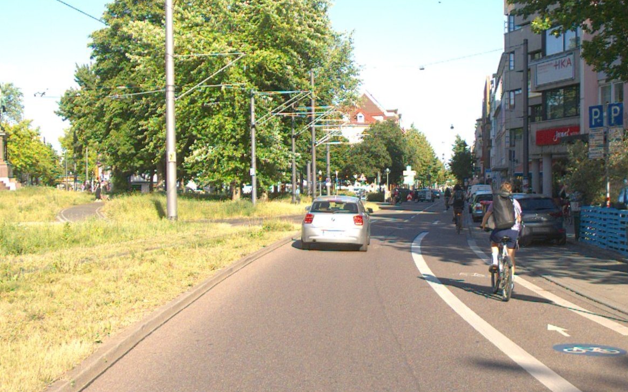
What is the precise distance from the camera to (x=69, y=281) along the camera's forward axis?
1346 cm

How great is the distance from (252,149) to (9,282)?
41.5 metres

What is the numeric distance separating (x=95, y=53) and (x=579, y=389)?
206ft

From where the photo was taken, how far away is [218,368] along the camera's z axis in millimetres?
7622

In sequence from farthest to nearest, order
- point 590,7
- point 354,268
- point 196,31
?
point 196,31, point 590,7, point 354,268

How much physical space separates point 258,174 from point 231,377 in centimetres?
4878

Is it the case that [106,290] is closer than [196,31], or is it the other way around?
[106,290]

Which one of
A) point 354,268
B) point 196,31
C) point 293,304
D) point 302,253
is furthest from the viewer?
point 196,31

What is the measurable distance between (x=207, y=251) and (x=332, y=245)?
5422mm

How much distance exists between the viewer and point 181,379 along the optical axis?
23.5ft

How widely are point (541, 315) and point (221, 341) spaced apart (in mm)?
4710

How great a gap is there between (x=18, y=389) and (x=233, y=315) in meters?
5.08

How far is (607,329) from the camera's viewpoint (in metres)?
10.3

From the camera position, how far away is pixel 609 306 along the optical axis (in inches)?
494

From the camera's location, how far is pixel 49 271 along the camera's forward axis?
50.9 ft

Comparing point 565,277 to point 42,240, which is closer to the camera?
point 565,277

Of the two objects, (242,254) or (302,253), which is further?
(302,253)

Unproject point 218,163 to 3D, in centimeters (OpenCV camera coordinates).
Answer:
(-737, -236, 6738)

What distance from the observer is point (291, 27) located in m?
53.3

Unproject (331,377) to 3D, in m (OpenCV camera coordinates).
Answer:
(0.14, 1.47, 7.40)

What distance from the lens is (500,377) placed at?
749 centimetres

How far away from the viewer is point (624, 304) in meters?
12.6

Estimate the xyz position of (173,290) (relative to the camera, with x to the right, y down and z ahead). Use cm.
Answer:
(-210, 135, 1305)
